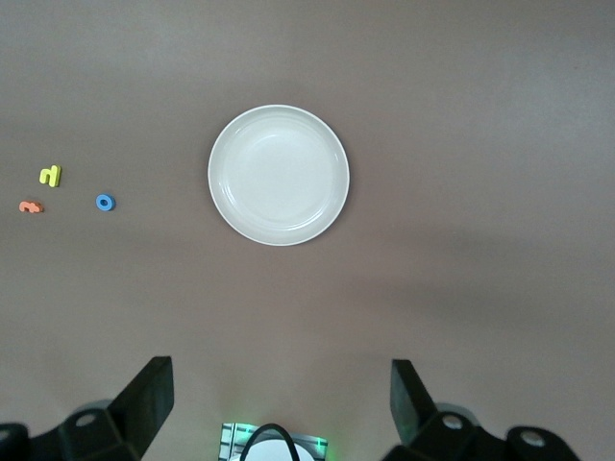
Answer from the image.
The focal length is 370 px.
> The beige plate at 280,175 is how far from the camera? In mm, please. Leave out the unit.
543
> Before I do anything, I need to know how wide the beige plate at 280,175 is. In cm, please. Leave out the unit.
20.1
